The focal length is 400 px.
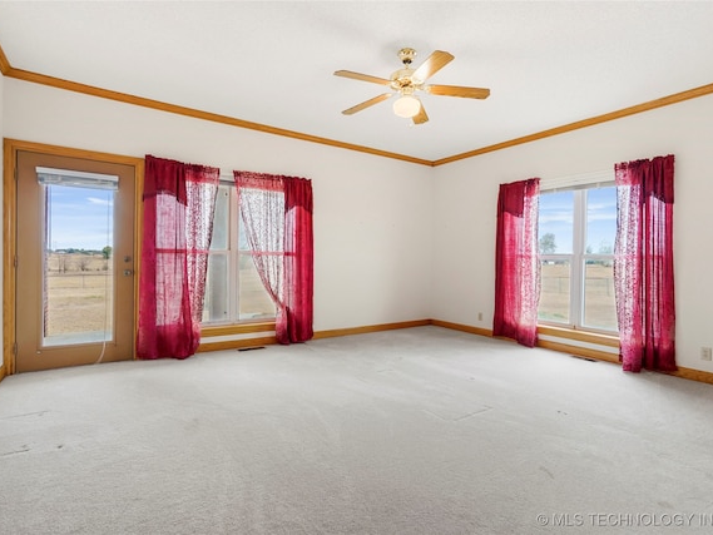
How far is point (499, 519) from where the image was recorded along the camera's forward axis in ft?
5.51

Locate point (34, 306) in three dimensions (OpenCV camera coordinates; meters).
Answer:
(-2.95, 0.36, 3.68)

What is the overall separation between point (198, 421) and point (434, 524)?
1706mm

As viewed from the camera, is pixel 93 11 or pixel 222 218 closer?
pixel 93 11

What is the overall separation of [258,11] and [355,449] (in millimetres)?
2806

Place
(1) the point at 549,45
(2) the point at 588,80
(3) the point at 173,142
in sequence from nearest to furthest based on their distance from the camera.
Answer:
1. (1) the point at 549,45
2. (2) the point at 588,80
3. (3) the point at 173,142

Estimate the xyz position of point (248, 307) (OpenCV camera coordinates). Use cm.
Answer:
(-134, 50, 496)

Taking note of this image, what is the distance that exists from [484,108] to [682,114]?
5.94 feet

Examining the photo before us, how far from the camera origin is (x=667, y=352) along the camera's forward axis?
3736 millimetres

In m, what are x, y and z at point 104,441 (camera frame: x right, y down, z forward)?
(-1.48, 1.03, 2.36)

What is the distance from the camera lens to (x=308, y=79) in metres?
3.54

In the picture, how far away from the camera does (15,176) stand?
11.8 feet

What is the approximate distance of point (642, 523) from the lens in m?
1.65

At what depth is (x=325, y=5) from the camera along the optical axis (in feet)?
8.21

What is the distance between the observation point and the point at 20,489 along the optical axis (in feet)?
6.15

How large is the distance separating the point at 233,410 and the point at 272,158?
3181 millimetres

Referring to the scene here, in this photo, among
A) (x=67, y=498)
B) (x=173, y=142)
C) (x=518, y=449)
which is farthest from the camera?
(x=173, y=142)

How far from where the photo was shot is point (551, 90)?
3.66 metres

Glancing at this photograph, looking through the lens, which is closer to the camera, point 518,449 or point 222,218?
point 518,449

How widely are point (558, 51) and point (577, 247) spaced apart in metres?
2.48

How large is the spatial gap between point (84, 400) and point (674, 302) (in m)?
5.19

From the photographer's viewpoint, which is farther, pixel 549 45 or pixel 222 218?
pixel 222 218

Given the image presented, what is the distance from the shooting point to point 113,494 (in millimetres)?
1842
